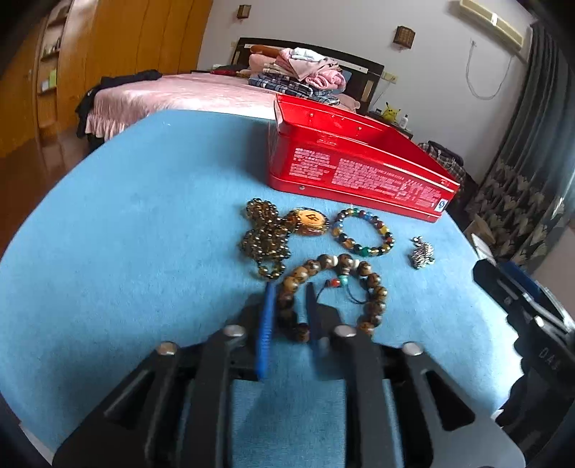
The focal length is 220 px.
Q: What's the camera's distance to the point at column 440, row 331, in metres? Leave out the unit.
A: 0.134
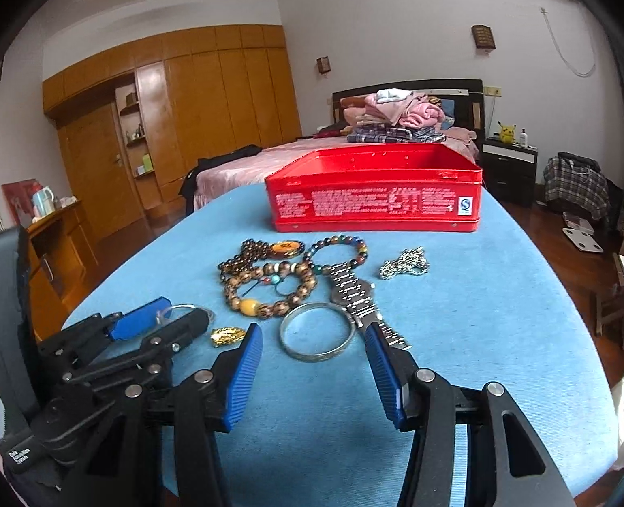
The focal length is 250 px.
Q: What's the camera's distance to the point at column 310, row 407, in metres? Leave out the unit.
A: 0.109
